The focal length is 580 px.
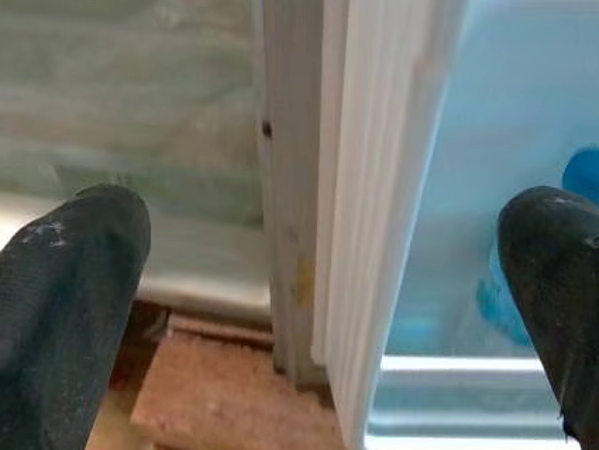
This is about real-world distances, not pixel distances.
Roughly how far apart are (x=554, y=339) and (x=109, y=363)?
65 millimetres

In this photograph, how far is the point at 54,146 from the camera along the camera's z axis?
0.547 meters

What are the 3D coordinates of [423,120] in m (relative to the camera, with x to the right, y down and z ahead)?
(0.039, -0.033, 0.179)

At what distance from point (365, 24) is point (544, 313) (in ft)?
0.447

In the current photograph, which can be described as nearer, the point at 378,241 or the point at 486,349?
the point at 378,241

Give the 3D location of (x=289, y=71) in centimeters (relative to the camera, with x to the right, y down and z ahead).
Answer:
(-0.4, -7.3, 26.7)

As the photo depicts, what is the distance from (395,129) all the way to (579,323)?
0.118 meters

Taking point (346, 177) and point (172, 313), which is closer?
point (346, 177)

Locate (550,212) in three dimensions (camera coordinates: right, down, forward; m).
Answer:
(0.039, -0.002, 0.090)

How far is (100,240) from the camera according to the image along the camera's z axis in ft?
0.257

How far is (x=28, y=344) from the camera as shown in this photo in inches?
2.36

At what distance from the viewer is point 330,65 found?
0.818 ft

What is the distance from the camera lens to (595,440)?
77 millimetres

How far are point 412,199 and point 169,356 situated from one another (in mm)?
413

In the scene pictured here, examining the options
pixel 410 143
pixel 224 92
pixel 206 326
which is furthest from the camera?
pixel 206 326

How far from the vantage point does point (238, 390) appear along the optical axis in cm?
54.0

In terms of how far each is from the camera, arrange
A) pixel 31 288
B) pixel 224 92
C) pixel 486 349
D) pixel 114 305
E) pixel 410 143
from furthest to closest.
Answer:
pixel 224 92, pixel 486 349, pixel 410 143, pixel 114 305, pixel 31 288

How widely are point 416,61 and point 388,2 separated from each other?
0.021 meters

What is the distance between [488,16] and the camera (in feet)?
0.542

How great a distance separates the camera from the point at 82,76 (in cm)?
46.8

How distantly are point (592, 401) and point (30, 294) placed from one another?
71 mm

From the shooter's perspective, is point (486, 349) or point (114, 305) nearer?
point (114, 305)

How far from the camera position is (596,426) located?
3.00 inches
